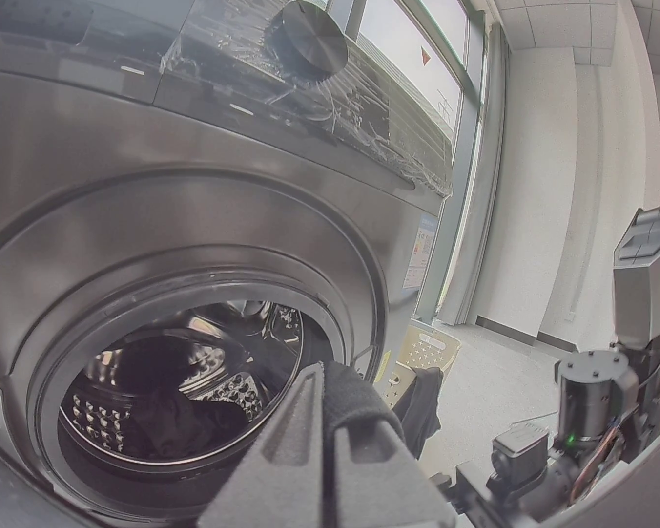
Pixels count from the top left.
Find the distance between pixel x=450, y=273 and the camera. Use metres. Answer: approximately 1.900 m
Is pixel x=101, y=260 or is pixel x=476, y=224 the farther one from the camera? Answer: pixel x=476, y=224
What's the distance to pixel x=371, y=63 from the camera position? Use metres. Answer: approximately 0.196 m
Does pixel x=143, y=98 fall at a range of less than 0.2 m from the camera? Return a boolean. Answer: true
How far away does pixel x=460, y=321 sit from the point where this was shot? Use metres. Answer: approximately 2.010 m
